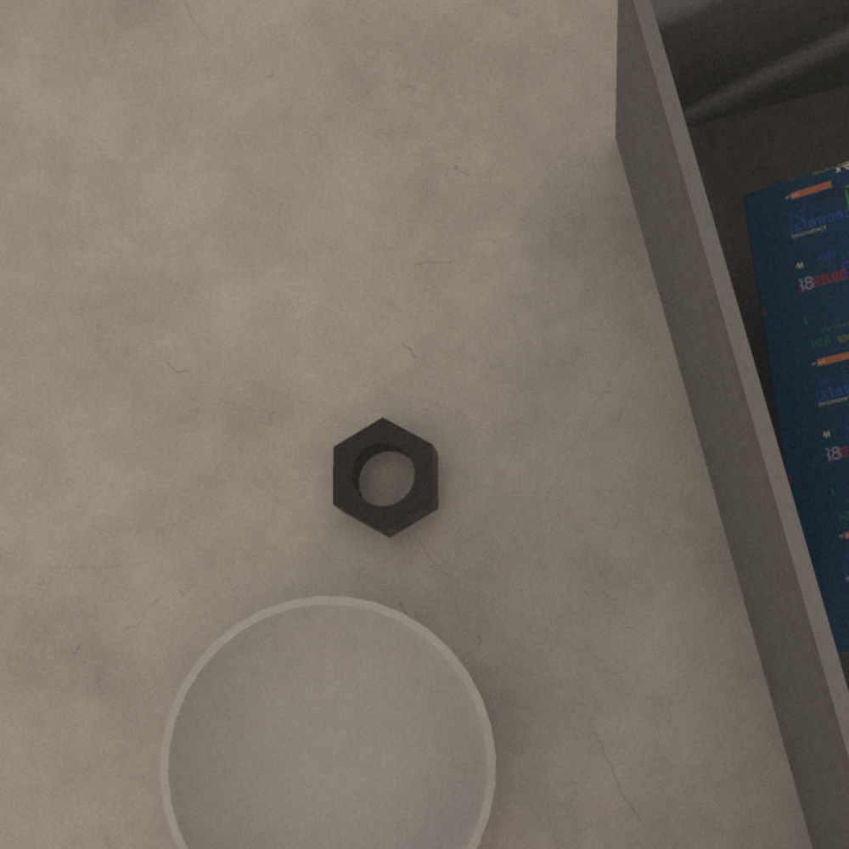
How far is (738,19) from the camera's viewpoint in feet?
1.929

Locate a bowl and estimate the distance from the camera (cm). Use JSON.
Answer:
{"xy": [328, 736], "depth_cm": 65.6}

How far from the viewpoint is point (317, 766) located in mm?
655

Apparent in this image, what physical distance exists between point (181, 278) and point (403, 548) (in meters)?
0.144

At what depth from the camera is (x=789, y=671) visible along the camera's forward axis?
0.564 m

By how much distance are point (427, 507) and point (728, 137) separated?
0.624 ft

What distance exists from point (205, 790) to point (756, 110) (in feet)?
1.114

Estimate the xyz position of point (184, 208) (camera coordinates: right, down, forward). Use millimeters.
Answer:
(-98, -88, 704)

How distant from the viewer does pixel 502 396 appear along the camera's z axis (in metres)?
0.677

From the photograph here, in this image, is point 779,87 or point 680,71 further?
point 779,87

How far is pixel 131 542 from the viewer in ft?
2.237

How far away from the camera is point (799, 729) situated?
22.78 inches

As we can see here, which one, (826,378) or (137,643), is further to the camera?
(137,643)

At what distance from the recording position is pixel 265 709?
65.6cm

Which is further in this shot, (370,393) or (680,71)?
(370,393)

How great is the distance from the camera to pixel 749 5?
57.9cm

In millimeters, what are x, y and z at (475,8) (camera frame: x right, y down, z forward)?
(21, -171, 706)

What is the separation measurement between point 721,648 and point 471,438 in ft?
0.411
